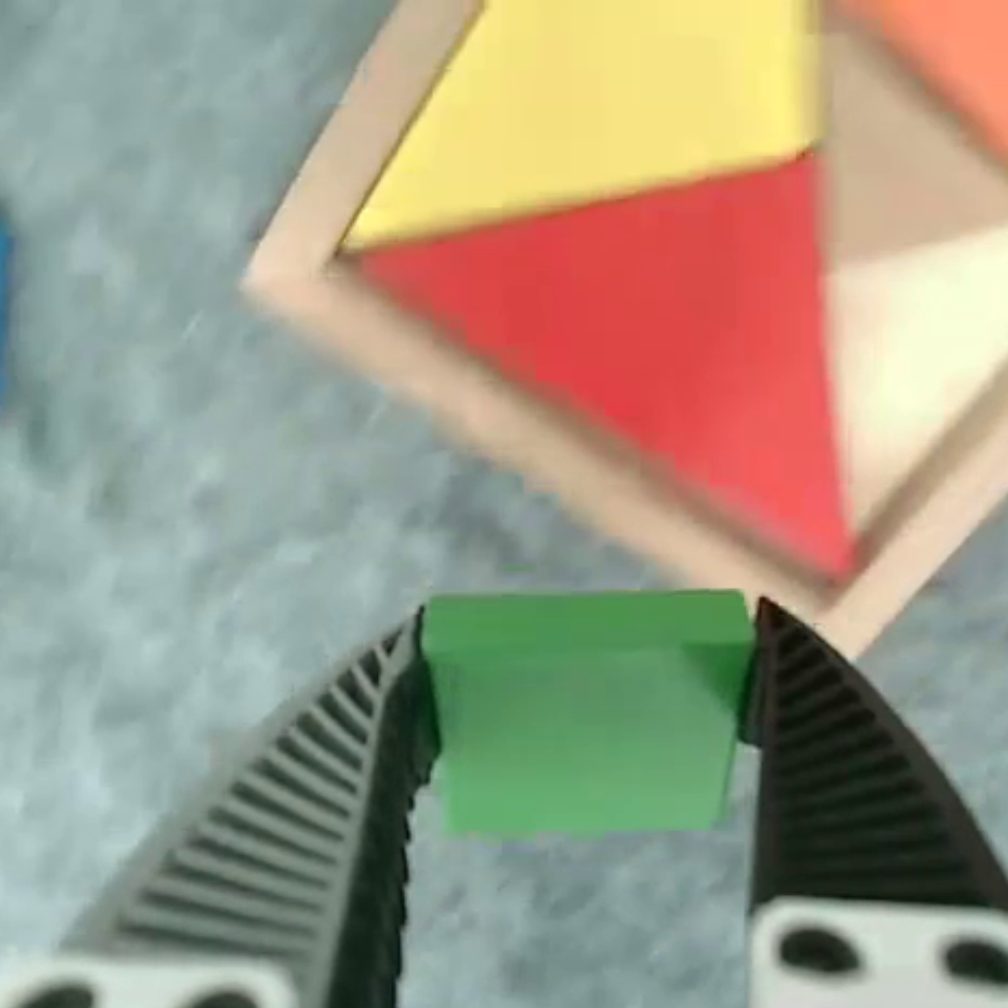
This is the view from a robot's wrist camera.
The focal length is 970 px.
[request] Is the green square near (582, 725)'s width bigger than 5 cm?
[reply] No
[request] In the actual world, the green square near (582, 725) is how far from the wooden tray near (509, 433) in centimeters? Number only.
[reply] 5.5
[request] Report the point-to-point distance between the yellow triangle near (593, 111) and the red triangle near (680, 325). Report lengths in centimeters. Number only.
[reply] 3.4
